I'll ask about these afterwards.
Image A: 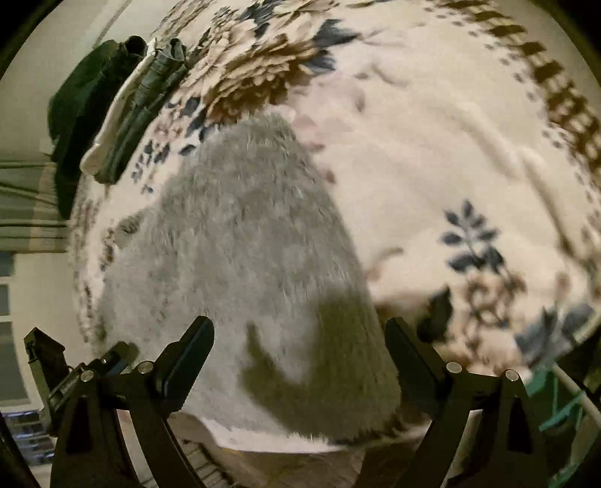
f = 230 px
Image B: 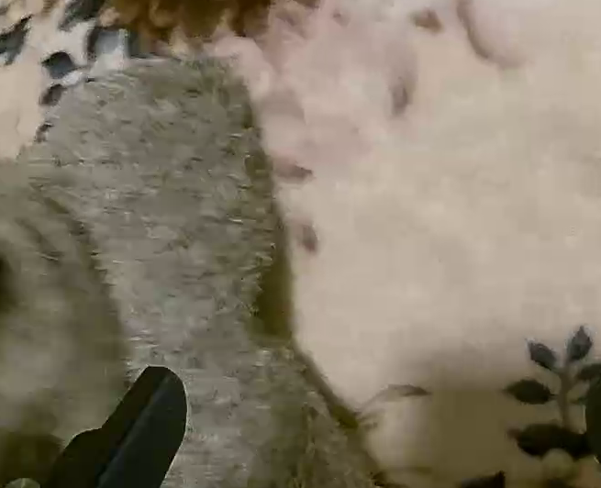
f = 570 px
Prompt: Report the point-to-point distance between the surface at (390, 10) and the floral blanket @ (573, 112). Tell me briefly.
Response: ~8.8 cm

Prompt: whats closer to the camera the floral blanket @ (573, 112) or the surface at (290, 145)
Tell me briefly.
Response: Closer: the floral blanket @ (573, 112)

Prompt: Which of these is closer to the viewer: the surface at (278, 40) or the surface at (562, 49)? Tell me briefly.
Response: The closer one is the surface at (562, 49).

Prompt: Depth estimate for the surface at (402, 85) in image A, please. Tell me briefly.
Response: Somewhere near 14.4 cm.

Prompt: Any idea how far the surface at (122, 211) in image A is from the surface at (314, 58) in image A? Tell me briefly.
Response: 45.2 cm

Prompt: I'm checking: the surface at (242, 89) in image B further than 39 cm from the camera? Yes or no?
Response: no

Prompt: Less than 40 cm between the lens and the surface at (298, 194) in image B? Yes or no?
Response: yes

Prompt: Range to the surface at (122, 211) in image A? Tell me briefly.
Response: Looks like 37.8 cm.

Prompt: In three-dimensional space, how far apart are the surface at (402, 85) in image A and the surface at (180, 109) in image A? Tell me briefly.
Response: Around 33.2 cm, point to point.

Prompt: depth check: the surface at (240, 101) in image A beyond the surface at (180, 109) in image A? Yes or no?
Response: no

